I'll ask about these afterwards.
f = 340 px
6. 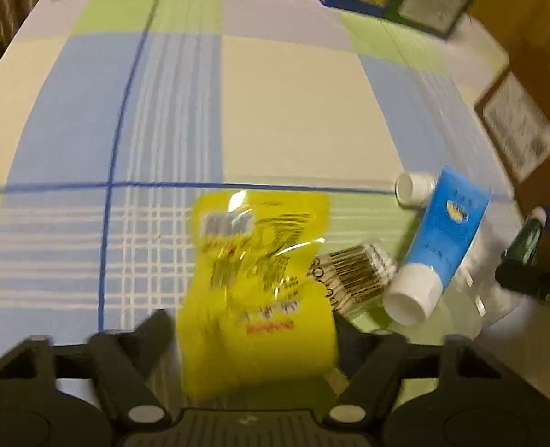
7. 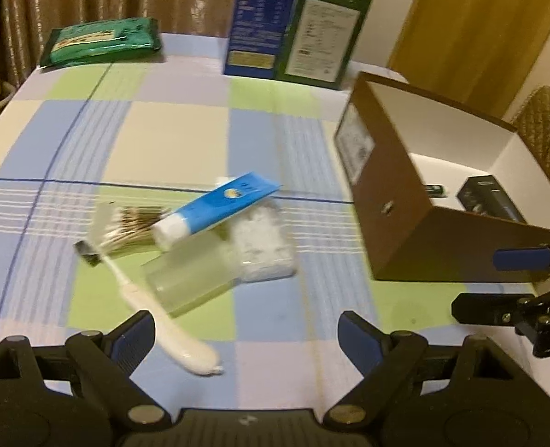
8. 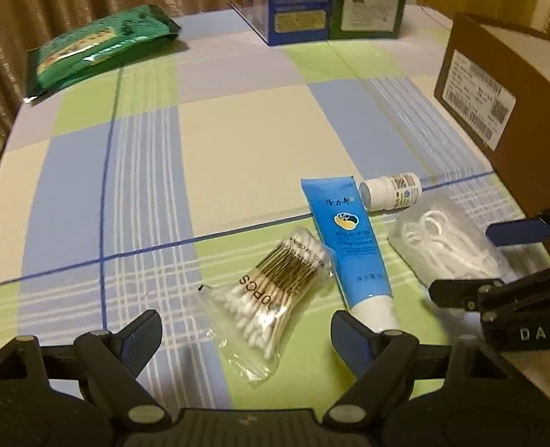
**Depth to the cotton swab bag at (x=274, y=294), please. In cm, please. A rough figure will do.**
Depth: 20 centimetres.

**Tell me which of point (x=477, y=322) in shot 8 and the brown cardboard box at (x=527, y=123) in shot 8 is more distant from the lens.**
That's the brown cardboard box at (x=527, y=123) in shot 8.

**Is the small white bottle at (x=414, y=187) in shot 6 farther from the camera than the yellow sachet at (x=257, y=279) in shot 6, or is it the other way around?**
The small white bottle is further away.

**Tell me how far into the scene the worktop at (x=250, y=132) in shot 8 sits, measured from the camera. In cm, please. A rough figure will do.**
The camera is 31 centimetres from the worktop at (x=250, y=132) in shot 8.

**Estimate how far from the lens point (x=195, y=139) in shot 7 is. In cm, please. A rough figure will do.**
It's roughly 42 centimetres from the lens.

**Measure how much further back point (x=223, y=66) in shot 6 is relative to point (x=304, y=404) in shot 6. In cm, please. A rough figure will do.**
About 10 centimetres further away.

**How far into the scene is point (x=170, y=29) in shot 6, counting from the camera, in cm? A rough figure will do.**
Its depth is about 27 centimetres.

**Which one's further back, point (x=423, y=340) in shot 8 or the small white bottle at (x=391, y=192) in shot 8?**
It would be the small white bottle at (x=391, y=192) in shot 8.

